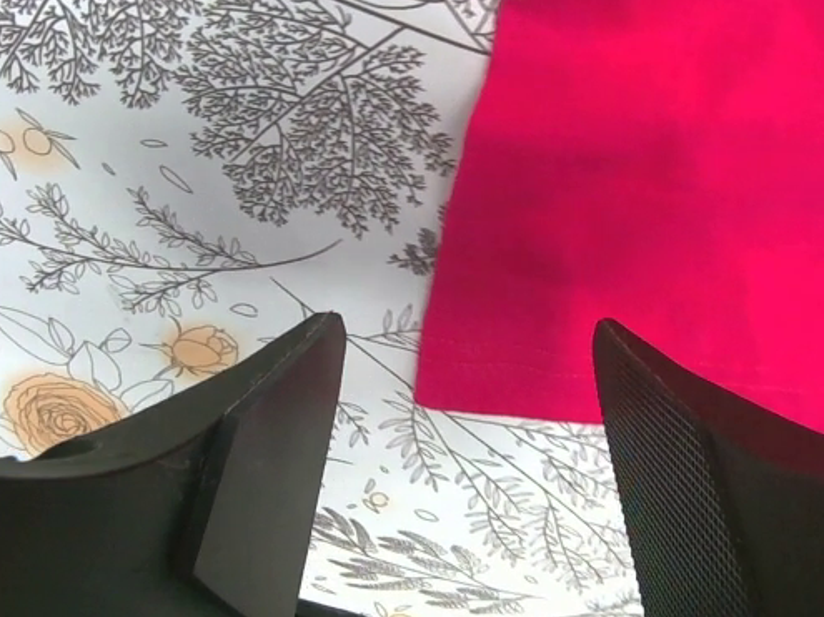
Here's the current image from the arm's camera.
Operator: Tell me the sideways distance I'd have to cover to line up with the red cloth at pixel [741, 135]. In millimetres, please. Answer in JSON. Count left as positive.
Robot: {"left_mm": -62}
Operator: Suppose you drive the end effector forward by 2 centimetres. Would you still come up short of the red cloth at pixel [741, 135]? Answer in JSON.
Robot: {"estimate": true}
